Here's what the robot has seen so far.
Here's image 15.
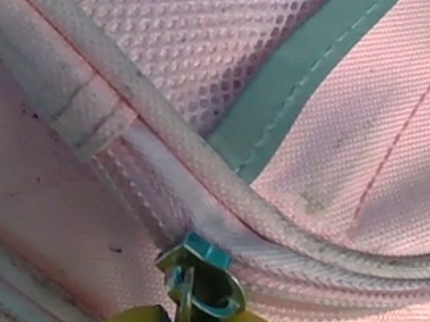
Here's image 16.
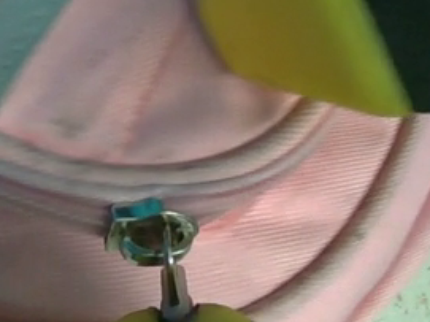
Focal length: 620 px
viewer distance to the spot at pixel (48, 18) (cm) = 11.1
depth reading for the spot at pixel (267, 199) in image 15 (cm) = 8.8
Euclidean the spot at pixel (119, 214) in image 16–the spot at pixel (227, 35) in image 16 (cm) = 4.0
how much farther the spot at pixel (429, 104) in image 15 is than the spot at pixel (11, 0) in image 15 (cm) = 3.8
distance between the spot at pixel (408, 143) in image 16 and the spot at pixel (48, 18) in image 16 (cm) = 10.2
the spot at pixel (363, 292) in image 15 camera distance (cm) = 9.8
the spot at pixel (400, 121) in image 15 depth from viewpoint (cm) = 10.4
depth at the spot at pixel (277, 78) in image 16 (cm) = 10.9
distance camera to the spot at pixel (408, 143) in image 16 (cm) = 16.8
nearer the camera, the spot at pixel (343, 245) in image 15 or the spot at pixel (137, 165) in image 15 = spot at pixel (137, 165) in image 15
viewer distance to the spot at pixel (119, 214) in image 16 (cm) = 12.0
